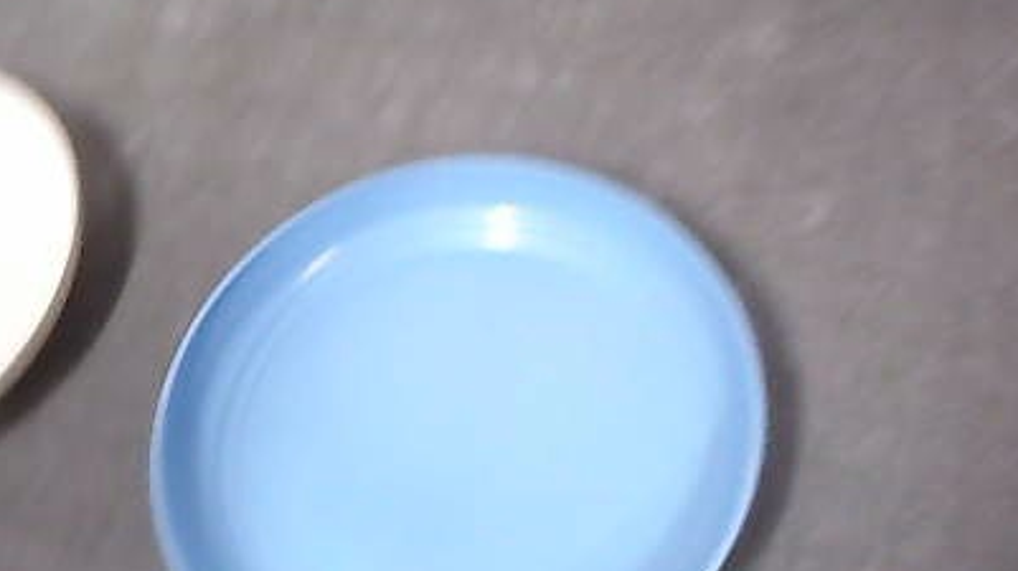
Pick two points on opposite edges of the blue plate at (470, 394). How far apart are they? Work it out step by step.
Actual size: about 19.9 cm
Edges: (153, 492), (763, 384)
Size in pixels = sqrt((763 - 153)^2 + (492 - 384)^2) = 619 px
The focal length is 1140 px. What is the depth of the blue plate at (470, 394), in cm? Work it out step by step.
Depth = focal length * actual size / size in pixels = 1140 * 19.9 / 619 = 36.6 cm
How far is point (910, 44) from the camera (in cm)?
41.2
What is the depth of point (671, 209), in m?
0.41
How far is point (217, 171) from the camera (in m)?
0.47
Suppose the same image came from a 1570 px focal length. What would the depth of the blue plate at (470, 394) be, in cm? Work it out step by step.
Depth = focal length * actual size / size in pixels = 1570 * 19.9 / 619 = 50.5 cm
